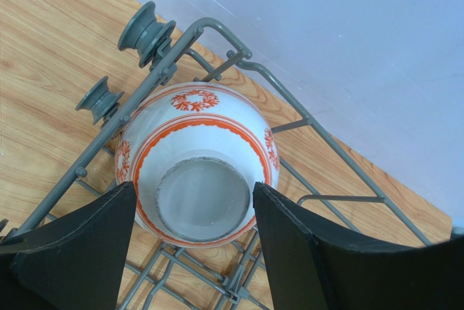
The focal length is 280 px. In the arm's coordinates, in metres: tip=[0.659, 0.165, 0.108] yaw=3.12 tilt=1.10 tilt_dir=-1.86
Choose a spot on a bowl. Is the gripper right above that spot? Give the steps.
Bowl: pixel (199, 157)
Spot straight below the gripper: (195, 189)
Gap right in the picture ≈ -0.005 m
Gap up in the picture ≈ 0.014 m
Picture right, in the arm's axes = (cos(yaw), sin(yaw)) = (cos(3.12), sin(3.12)) = (-1.000, 0.022)
Picture up, in the arm's axes = (-sin(yaw), cos(yaw)) = (-0.022, -1.000)
Move = gap right * picture right + gap up * picture up = -0.005 * (-1.000, 0.022) + 0.014 * (-0.022, -1.000) = (0.005, -0.014) m
Target = tip + move = (0.659, 0.165) + (0.005, -0.014) = (0.664, 0.151) m
Distance to move = sqrt(0.005^2 + (-0.014)^2) = 0.015 m
Lined up (within 0.02 m)? 0.015 < 0.02, so yes
